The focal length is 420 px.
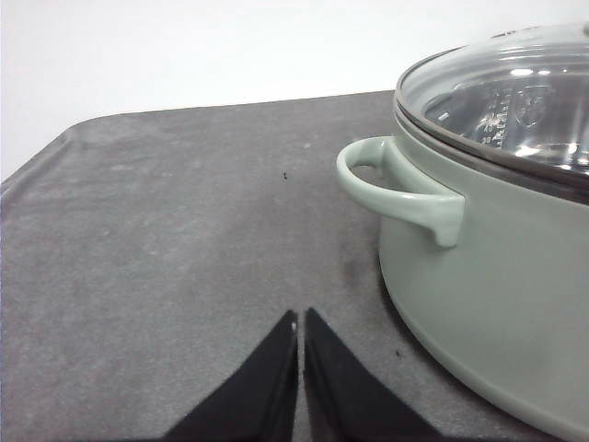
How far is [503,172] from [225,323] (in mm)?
210

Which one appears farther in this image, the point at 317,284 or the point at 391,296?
the point at 317,284

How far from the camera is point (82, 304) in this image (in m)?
0.320

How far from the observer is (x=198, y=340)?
0.925 feet

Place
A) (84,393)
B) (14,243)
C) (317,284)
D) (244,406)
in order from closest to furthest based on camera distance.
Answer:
1. (244,406)
2. (84,393)
3. (317,284)
4. (14,243)

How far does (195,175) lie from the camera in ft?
1.637

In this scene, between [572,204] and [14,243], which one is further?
[14,243]

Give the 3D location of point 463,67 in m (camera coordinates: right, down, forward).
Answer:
(0.106, -0.103, 0.285)

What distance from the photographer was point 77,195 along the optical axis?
18.67 inches

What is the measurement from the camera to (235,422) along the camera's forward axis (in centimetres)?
7.2

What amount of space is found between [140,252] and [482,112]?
0.988ft

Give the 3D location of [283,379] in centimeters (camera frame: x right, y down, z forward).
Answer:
(-0.5, 3.3, 8.7)

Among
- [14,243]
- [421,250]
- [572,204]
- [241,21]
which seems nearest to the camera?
[572,204]

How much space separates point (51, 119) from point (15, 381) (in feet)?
1.911

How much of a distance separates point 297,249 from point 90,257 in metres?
0.184

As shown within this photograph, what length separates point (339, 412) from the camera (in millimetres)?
75

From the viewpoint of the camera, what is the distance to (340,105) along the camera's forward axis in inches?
27.00

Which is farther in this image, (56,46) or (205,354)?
(56,46)

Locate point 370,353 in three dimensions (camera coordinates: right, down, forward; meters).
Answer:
(0.040, 0.083, 0.262)

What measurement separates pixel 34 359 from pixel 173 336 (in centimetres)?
9.1

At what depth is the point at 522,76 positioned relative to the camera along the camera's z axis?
0.979 ft

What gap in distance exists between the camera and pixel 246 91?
0.707 meters

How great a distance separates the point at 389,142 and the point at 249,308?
158mm
